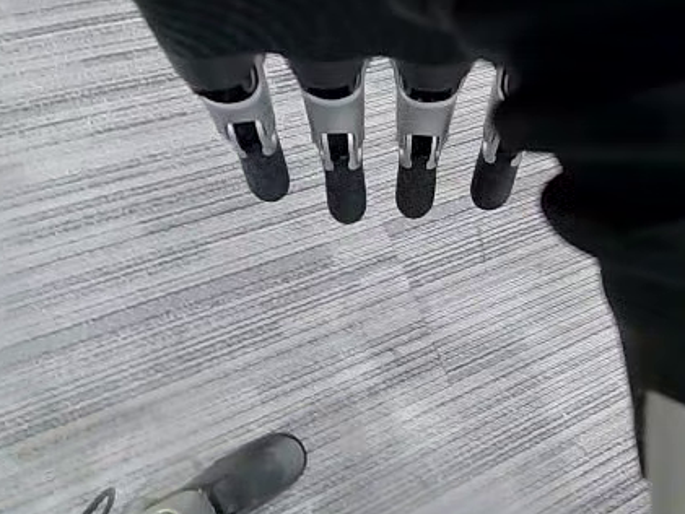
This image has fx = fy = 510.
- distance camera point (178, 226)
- ~60.9 cm.
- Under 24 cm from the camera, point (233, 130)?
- Yes.
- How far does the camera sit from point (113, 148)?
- ~62.1 cm.
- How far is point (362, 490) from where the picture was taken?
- ~57.0 cm.
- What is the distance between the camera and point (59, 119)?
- ~62.2 cm.
